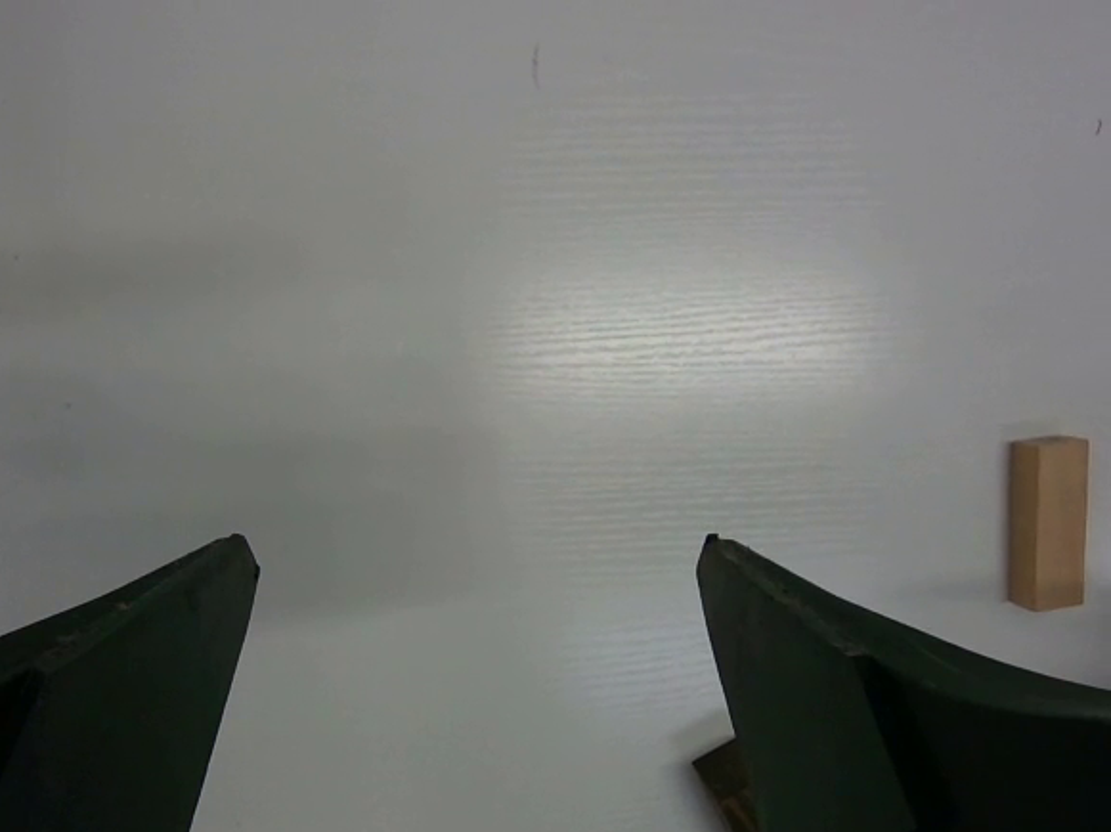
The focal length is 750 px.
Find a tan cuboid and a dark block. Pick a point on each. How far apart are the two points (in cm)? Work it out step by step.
Tan cuboid: at (1046, 521), depth ~ 31.8 cm
Dark block: at (731, 788), depth ~ 31.2 cm
Offset in the image plane ~ 17.7 cm
Depth offset = 31.8 - 31.2 = 0.6 cm
Straight-line distance = sqrt(offset in the image plane**2 + depth offset**2) = sqrt(17.7**2 + 0.6**2) = 17.7 cm
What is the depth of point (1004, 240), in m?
0.309
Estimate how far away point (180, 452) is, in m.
0.280
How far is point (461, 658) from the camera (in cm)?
30.9
